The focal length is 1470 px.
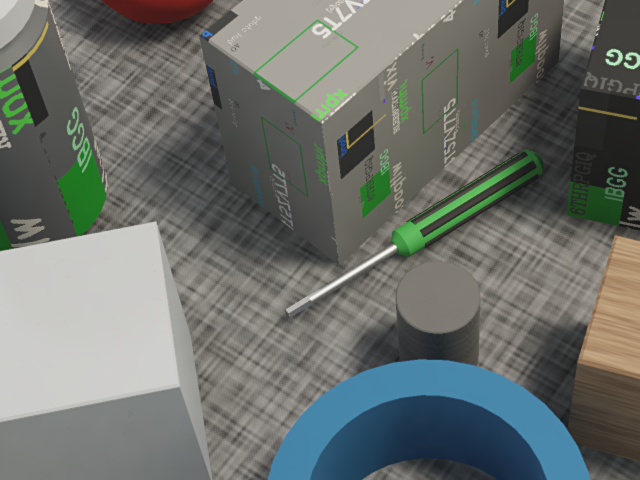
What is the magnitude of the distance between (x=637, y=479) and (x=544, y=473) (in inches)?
2.46

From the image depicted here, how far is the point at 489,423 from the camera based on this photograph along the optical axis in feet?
1.570

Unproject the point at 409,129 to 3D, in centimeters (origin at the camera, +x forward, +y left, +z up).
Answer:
(54.0, -3.3, 4.1)

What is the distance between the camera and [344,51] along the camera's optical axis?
504mm

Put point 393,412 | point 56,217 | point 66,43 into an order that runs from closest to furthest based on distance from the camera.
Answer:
point 393,412 < point 56,217 < point 66,43

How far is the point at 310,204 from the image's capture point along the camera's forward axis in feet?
1.780

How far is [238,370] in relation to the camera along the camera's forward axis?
54.1 centimetres

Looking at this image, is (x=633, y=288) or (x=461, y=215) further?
(x=461, y=215)

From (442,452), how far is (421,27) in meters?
0.147

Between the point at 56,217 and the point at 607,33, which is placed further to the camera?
the point at 56,217

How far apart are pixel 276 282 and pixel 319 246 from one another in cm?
2.2

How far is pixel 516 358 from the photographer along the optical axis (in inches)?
21.07

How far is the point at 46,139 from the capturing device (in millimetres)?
522

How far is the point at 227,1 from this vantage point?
0.643 m

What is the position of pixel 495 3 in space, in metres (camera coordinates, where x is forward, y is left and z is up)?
(0.534, -0.064, 0.086)

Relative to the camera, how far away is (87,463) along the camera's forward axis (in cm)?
48.3

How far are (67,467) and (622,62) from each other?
232 mm
